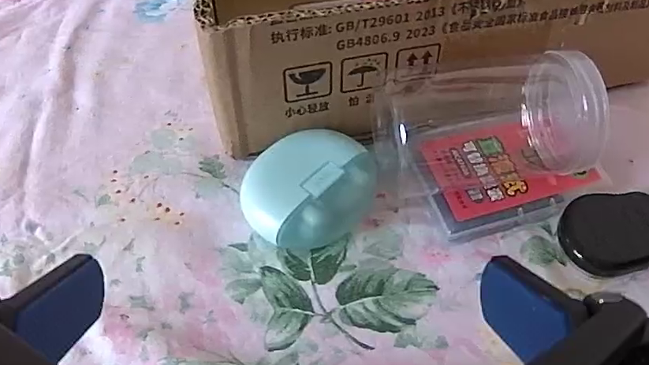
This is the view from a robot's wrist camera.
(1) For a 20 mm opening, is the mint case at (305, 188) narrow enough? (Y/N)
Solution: N
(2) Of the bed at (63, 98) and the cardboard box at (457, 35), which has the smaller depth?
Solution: cardboard box
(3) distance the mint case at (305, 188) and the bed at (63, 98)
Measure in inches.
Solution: 6.1
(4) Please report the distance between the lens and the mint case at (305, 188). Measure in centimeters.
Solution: 23.0
